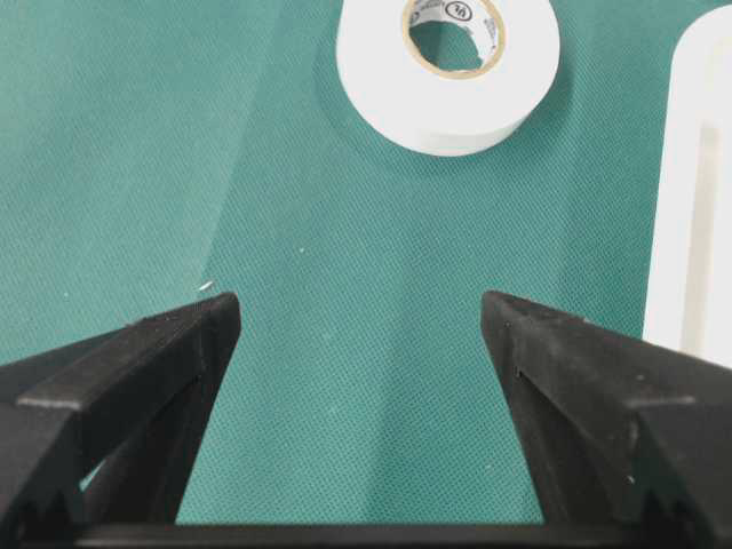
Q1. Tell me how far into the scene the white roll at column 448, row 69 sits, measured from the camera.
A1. 26.9 centimeters

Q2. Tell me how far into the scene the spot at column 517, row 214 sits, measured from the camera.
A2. 26.0 centimeters

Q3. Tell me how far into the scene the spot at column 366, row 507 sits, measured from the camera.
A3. 22.9 centimeters

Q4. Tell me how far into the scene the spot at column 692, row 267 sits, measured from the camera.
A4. 26.3 centimeters

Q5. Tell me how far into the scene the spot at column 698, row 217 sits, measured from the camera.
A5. 26.8 centimeters

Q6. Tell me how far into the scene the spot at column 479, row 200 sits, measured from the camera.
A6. 25.9 centimeters

